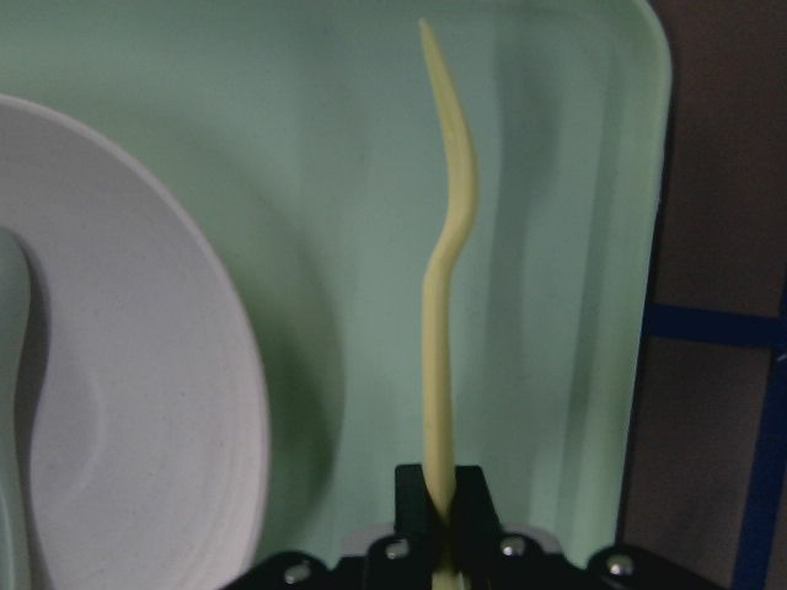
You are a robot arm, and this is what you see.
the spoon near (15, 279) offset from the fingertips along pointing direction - 19mm
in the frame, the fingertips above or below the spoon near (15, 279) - below
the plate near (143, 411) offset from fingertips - 91mm left; 20mm up; 19mm forward
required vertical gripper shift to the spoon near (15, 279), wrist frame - 61mm up
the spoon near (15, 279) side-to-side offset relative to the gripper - 128mm left
